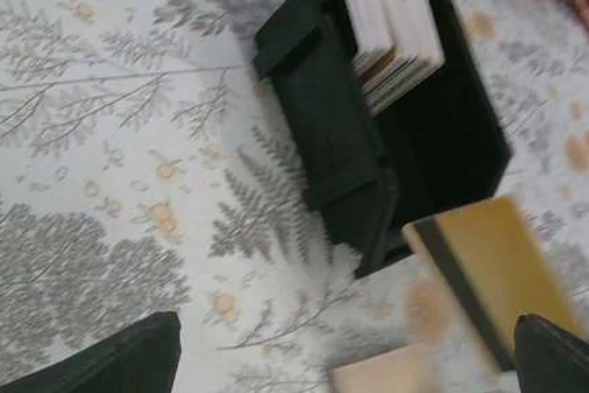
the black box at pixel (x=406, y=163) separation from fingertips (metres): 0.303
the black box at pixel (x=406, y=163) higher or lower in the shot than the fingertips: higher
